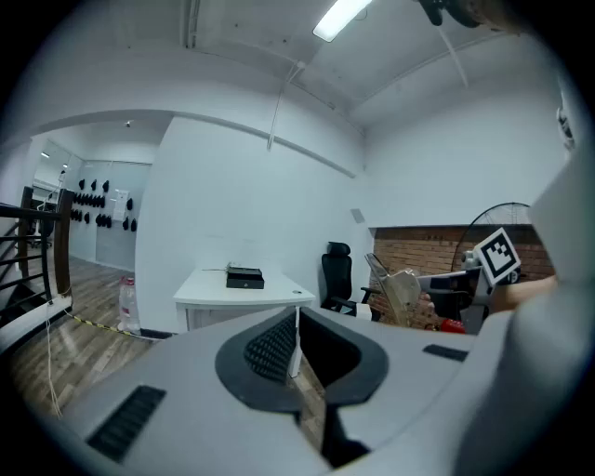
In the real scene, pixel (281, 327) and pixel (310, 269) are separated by 1.6 m, point to point.
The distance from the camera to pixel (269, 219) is 1.4 m.
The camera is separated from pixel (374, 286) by 1.8 m.
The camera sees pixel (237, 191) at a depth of 1.2 m.
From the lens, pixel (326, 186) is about 1.7 m away.
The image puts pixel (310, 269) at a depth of 1.6 m.
